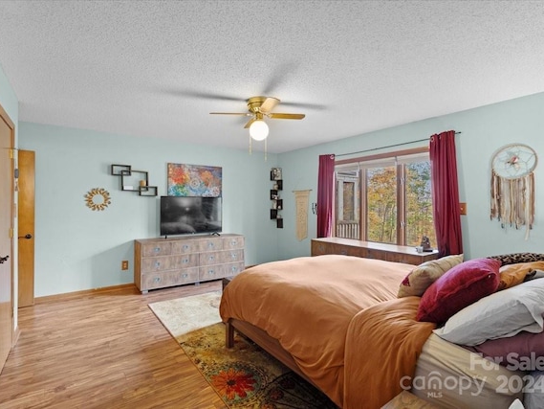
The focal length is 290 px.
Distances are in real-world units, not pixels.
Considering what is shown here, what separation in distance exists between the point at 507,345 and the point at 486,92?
257 cm

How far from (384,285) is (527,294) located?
1003 mm

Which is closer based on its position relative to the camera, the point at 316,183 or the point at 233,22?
the point at 233,22

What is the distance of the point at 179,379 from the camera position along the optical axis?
2191 mm

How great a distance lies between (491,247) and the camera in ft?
10.6

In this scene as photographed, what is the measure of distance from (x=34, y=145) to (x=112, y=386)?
3449mm

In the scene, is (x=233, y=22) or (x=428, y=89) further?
(x=428, y=89)

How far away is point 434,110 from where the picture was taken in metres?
3.39

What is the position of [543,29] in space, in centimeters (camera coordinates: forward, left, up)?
(183, -167, 108)

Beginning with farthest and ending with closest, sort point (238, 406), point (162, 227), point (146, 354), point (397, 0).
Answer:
1. point (162, 227)
2. point (146, 354)
3. point (238, 406)
4. point (397, 0)

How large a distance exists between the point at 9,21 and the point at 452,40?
277 cm

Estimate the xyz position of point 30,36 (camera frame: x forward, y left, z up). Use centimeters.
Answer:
(181, 157, 109)

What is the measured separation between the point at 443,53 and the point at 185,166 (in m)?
4.04

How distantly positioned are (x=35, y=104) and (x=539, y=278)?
459 cm

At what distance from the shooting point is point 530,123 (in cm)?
295

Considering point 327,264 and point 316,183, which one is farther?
point 316,183

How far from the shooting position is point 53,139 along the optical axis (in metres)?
3.94

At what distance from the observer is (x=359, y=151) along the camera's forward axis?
4.57 meters

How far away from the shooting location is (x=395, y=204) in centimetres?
426

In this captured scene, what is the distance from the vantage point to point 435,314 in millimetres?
1515

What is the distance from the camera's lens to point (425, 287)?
186 cm

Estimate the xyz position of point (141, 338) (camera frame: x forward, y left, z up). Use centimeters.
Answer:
(285, 132, -135)

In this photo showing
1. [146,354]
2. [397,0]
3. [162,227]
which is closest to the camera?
[397,0]
